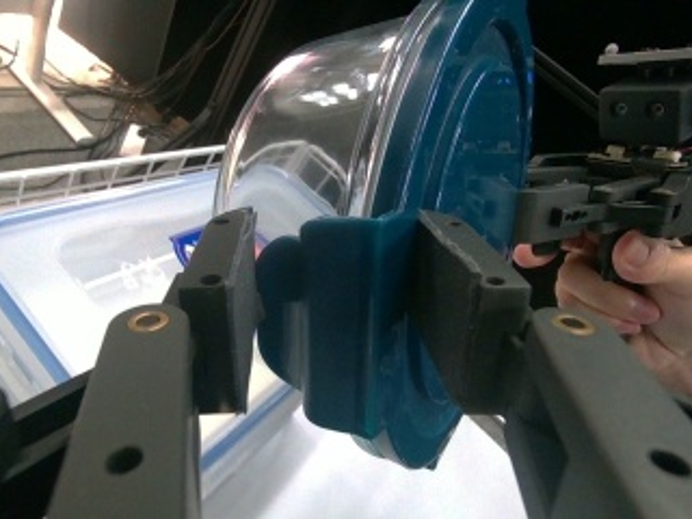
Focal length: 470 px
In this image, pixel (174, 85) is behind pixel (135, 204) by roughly one hundred fifty-nine centimetres.
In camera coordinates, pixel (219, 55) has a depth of one hundred sixty-eight centimetres.
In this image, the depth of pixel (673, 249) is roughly twenty-five centimetres.
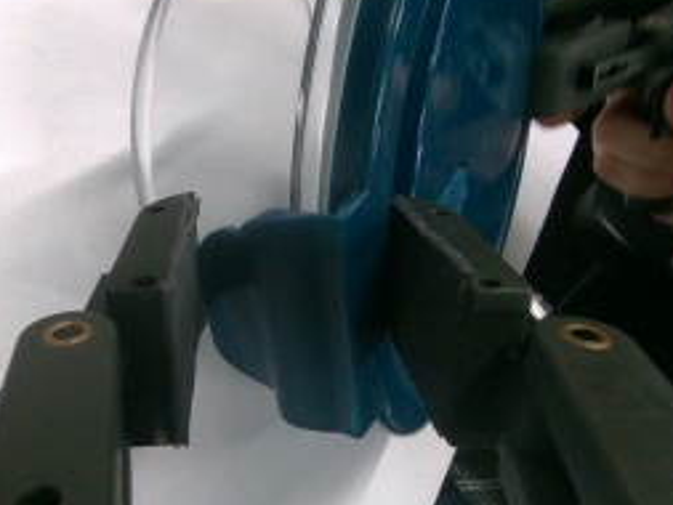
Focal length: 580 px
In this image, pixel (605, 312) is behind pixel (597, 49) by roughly twenty-four centimetres.
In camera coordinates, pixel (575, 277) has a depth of forty-four centimetres.
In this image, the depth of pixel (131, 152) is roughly eighteen centimetres.
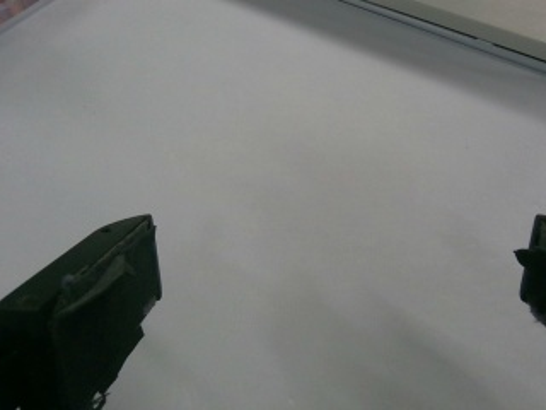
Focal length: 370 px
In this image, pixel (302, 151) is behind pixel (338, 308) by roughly five centimetres.
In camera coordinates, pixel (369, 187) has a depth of sixteen centimetres.
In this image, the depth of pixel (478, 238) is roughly fourteen centimetres.
